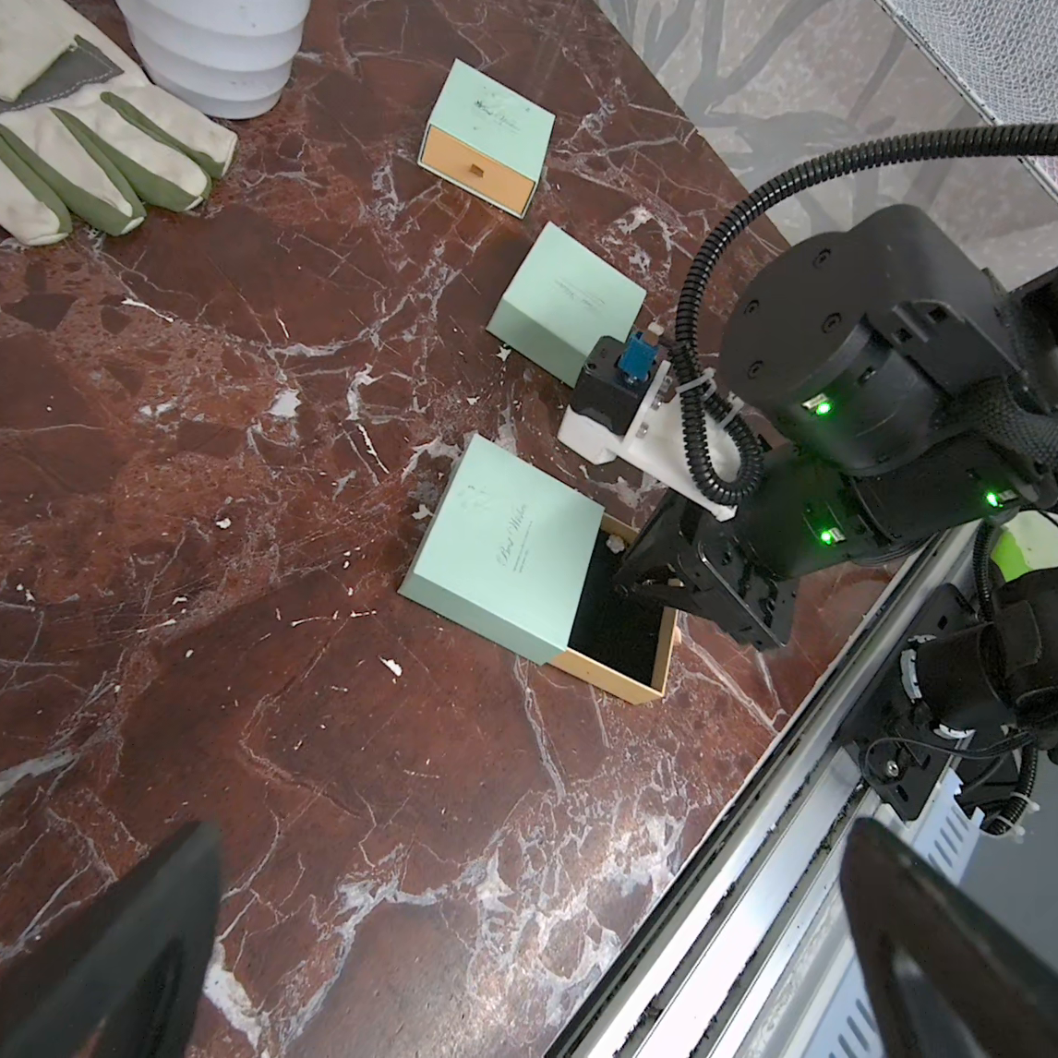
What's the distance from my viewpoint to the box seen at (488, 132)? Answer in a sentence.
I'd say 49.0 cm.
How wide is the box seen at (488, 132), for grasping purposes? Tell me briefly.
Roughly 9.3 cm.
